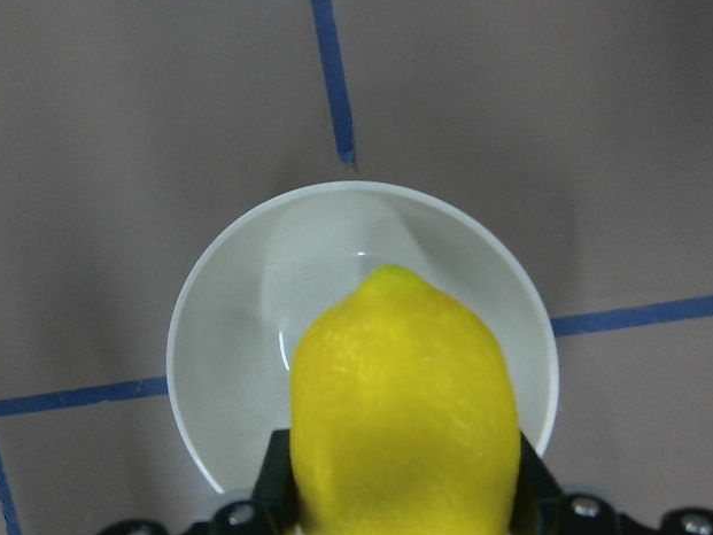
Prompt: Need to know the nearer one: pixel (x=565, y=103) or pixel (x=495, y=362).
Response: Pixel (x=495, y=362).

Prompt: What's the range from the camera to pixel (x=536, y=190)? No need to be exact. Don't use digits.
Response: Ten inches.

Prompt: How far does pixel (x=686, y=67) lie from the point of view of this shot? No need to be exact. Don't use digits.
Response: Nine inches.

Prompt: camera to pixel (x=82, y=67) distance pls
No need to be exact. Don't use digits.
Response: Eleven inches.

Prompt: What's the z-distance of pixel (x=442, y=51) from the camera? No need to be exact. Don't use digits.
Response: Ten inches.

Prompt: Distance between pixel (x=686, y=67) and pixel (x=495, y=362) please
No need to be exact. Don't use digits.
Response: Eight inches.

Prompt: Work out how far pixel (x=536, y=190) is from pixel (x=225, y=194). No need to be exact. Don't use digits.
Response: Six inches.

